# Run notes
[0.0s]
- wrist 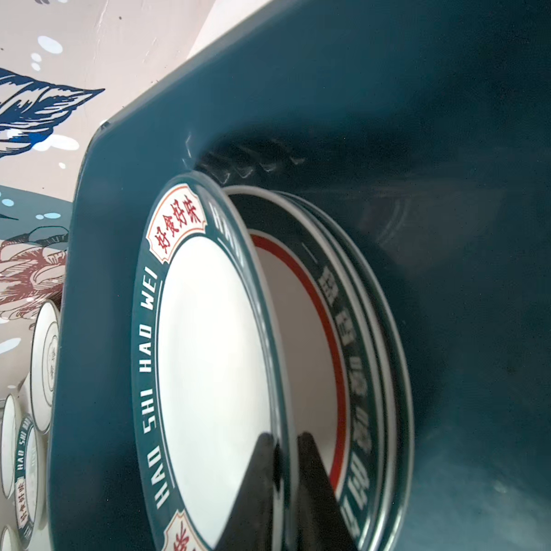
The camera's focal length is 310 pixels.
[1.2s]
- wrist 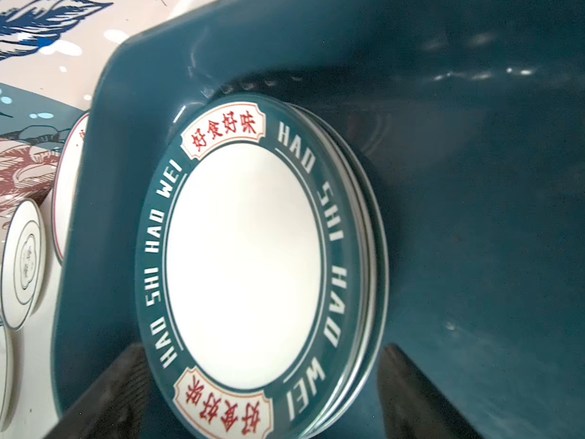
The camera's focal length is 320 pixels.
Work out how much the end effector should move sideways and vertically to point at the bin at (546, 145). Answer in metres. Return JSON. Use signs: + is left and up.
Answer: {"left_m": -0.113, "up_m": 0.042}
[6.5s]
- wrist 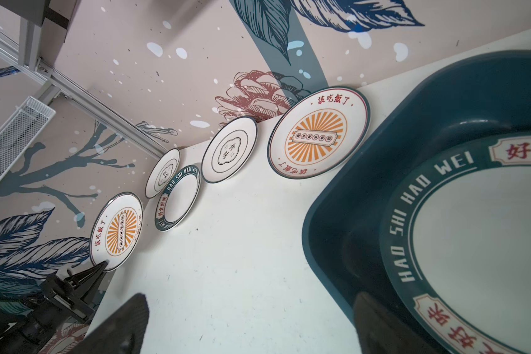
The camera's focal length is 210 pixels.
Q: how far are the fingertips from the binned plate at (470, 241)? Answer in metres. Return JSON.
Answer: {"answer_m": 0.200}
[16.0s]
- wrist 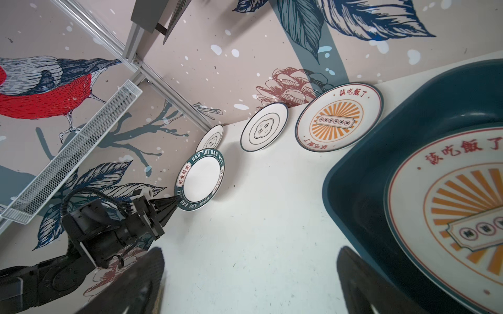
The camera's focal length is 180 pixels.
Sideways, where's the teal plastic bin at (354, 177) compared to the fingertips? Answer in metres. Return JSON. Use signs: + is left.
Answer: {"left_m": -0.154}
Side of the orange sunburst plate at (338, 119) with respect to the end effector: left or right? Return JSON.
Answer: {"answer": "right"}
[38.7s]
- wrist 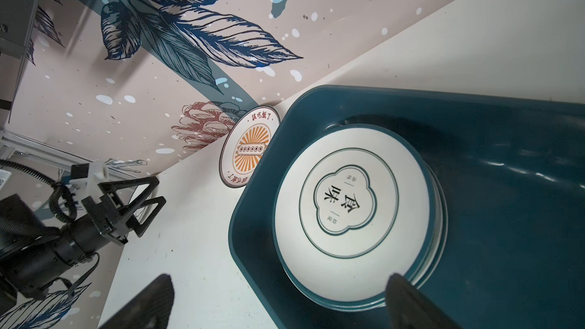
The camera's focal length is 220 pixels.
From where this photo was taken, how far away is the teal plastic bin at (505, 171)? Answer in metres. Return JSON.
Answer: {"answer_m": 0.196}
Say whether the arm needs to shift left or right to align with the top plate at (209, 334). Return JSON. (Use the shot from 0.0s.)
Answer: {"answer": "left"}
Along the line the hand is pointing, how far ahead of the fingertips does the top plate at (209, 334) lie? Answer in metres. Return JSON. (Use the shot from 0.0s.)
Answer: {"answer_m": 0.069}
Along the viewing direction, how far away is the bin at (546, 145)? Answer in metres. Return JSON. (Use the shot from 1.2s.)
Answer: {"answer_m": 0.124}
